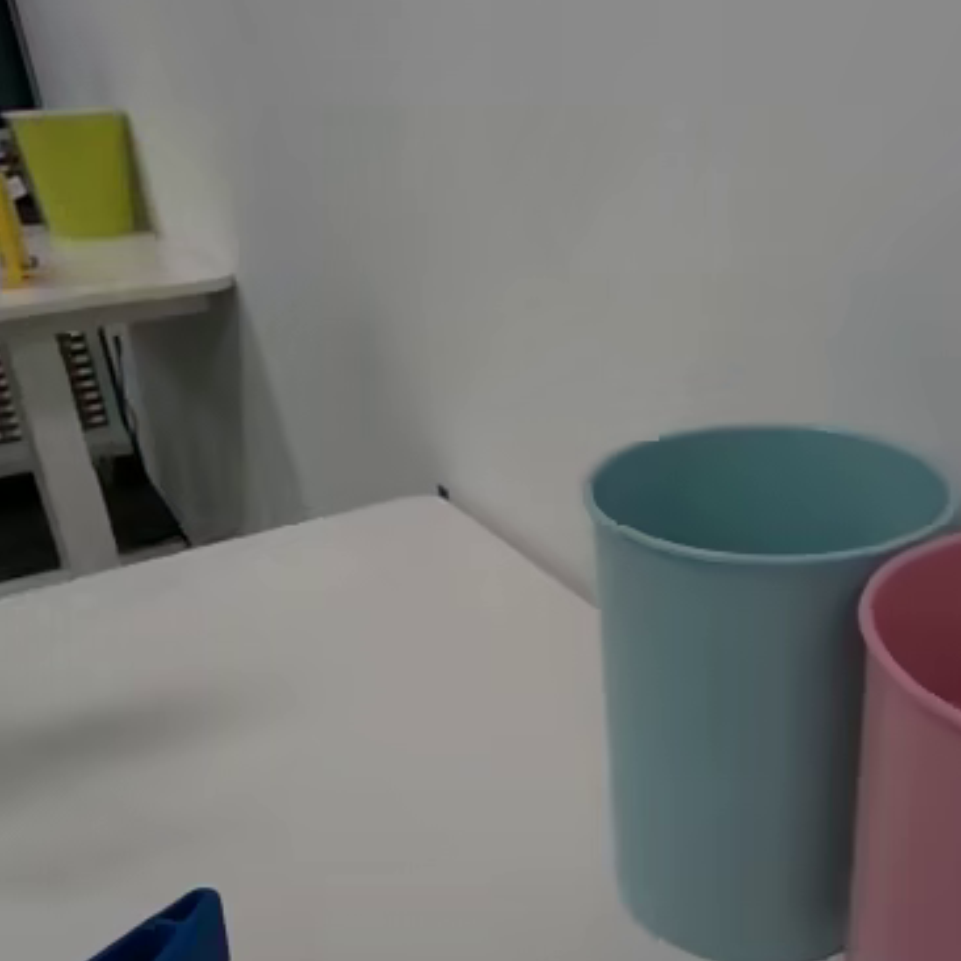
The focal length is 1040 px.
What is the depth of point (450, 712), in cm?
70.5
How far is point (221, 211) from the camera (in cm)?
150.0
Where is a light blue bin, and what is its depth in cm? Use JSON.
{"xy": [728, 599], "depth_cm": 39.9}
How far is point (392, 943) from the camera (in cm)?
52.1
